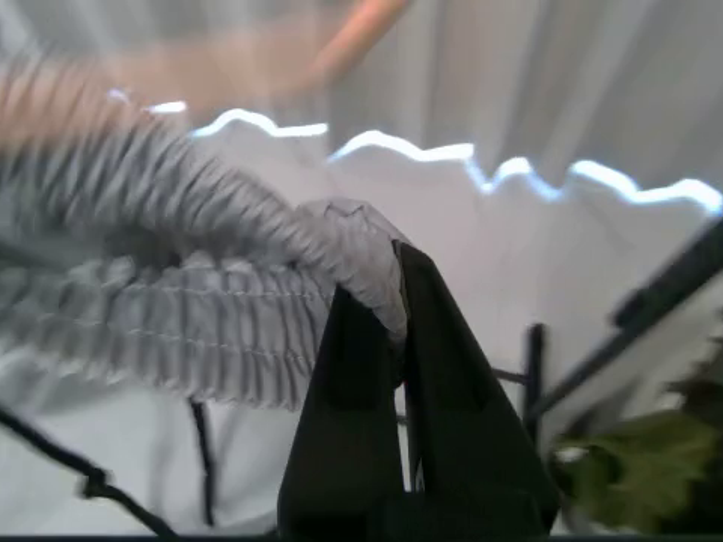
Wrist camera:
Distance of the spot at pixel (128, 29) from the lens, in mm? About 1197 mm.
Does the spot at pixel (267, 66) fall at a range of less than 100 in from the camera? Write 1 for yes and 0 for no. 1
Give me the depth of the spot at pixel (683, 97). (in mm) About 1012 mm.
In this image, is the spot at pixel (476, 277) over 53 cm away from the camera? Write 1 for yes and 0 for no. 1
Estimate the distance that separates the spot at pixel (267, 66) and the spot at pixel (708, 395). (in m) About 1.177 m.
